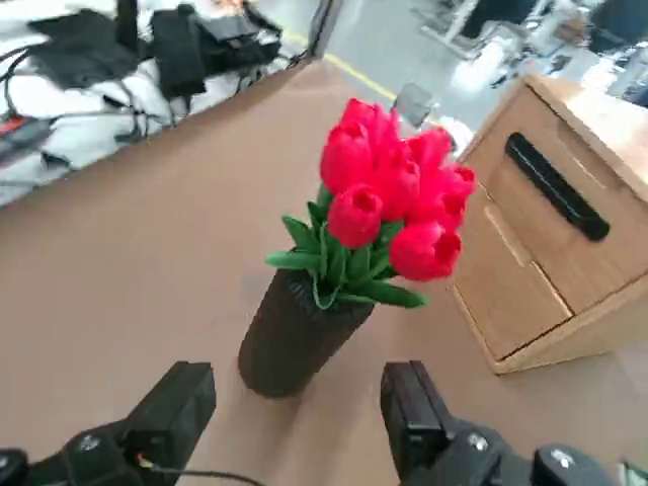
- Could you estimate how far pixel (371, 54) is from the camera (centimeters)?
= 322.0
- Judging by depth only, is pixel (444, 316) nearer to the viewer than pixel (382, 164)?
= No.
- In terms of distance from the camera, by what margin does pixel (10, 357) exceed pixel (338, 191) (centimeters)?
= 14.6
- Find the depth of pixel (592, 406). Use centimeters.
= 65.3
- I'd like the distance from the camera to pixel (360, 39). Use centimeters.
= 323.5
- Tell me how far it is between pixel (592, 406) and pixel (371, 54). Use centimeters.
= 317.4
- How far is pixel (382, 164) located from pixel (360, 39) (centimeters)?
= 344.2
